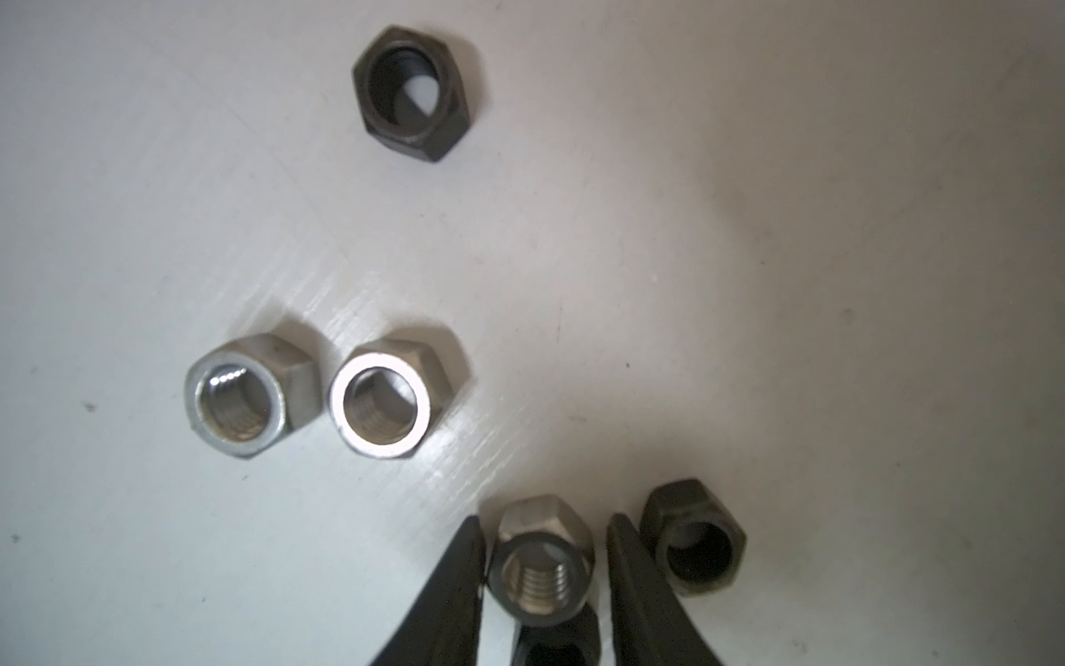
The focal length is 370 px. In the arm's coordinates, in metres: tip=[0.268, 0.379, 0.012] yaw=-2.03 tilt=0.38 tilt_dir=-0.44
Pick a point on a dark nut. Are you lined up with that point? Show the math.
Dark nut: pixel (567, 644)
Where the gripper would land: (541, 537)
Error right in the image ≈ 0.006 m
Error up in the image ≈ -0.021 m
Image right, in the arm's axes = (cos(yaw), sin(yaw)) = (cos(-2.03), sin(-2.03)) = (-0.443, -0.896)
Image up, in the arm's axes = (-sin(yaw), cos(yaw)) = (0.896, -0.443)
Move = error right × image right + error up × image up = 0.006 × (-0.443, -0.896) + (-0.021) × (0.896, -0.443) = (-0.021, 0.004) m
Goal = tip + move = (0.268, 0.379) + (-0.021, 0.004) = (0.247, 0.383) m
Distance to move = √((-0.021)² + 0.004²) = 0.021 m
Lined up (within 0.02 m)? 0.021 ≥ 0.02, so no
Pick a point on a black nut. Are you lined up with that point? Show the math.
Black nut: pixel (405, 54)
Where the gripper would land: (541, 537)
Error right in the image ≈ -0.028 m
Error up in the image ≈ 0.103 m
Image right, in the arm's axes = (cos(yaw), sin(yaw)) = (cos(-2.03), sin(-2.03)) = (-0.443, -0.896)
Image up, in the arm's axes = (-sin(yaw), cos(yaw)) = (0.896, -0.443)
Move = error right × image right + error up × image up = -0.028 × (-0.443, -0.896) + 0.103 × (0.896, -0.443) = (0.105, -0.021) m
Goal = tip + move = (0.268, 0.379) + (0.105, -0.021) = (0.373, 0.358) m
Distance to move = √(0.105² + (-0.021)²) = 0.107 m
Lined up (within 0.02 m)? 0.107 ≥ 0.02, so no
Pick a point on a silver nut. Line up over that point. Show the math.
Silver nut: pixel (257, 414)
Where the gripper would land: (541, 537)
Error right in the image ≈ -0.071 m
Error up in the image ≈ 0.030 m
Image right, in the arm's axes = (cos(yaw), sin(yaw)) = (cos(-2.03), sin(-2.03)) = (-0.443, -0.896)
Image up, in the arm's axes = (-sin(yaw), cos(yaw)) = (0.896, -0.443)
Move = error right × image right + error up × image up = -0.071 × (-0.443, -0.896) + 0.030 × (0.896, -0.443) = (0.058, 0.050) m
Goal = tip + move = (0.268, 0.379) + (0.058, 0.050) = (0.326, 0.429) m
Distance to move = √(0.058² + 0.050²) = 0.077 m
Already lined up (within 0.02 m)? 0.077 ≥ 0.02, so no
